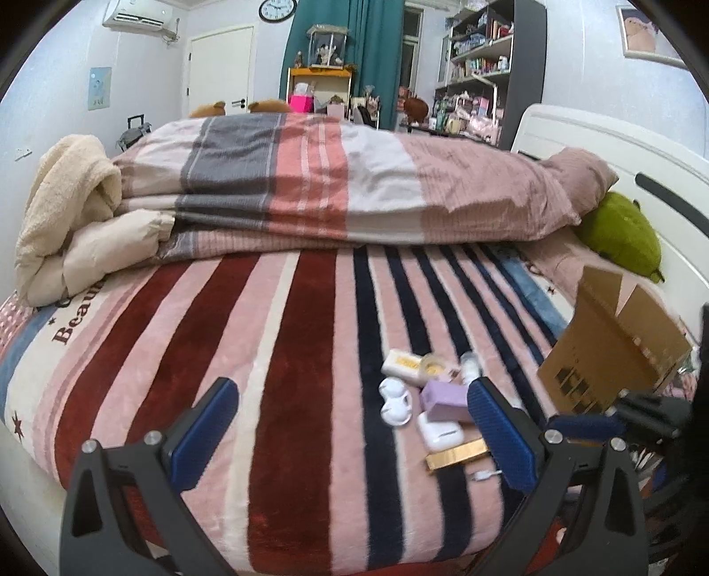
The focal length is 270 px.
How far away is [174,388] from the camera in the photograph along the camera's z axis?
0.253 m

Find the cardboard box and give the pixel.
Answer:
(612, 350)

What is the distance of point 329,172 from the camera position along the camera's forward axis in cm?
52.1

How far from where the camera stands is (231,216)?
0.476m

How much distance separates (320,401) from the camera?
27.6 cm

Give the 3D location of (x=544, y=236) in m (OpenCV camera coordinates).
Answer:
(0.478, -0.156, 0.541)

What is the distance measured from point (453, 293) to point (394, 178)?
0.270 metres

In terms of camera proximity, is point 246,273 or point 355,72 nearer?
point 246,273

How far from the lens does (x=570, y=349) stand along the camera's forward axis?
26.0 centimetres

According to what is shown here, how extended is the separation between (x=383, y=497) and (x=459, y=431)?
106mm

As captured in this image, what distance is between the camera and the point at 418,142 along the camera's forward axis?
62.5 cm

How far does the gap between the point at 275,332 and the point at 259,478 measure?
19.4 centimetres

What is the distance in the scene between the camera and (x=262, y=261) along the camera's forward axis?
49.2cm

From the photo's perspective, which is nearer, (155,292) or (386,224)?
(155,292)

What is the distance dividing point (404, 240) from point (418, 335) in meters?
0.250

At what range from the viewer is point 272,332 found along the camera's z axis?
0.350 meters

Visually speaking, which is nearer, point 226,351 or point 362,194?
point 226,351

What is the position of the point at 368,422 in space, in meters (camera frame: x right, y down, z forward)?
(0.017, 0.128, 0.261)
